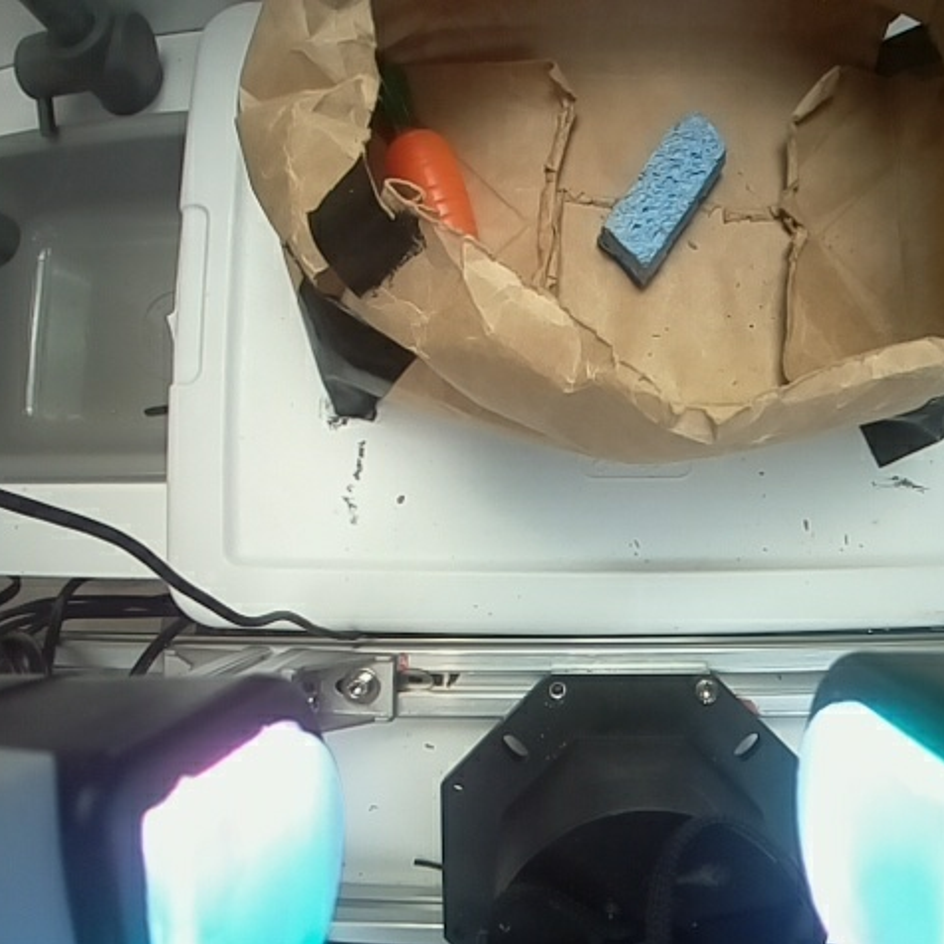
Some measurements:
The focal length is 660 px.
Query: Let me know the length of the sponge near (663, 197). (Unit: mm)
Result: 69 mm
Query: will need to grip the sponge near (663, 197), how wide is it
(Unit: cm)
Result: 2.7 cm
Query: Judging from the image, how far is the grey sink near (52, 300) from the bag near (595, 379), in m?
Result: 0.375 m
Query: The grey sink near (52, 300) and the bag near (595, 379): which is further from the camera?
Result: the grey sink
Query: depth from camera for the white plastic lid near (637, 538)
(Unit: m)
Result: 0.275 m
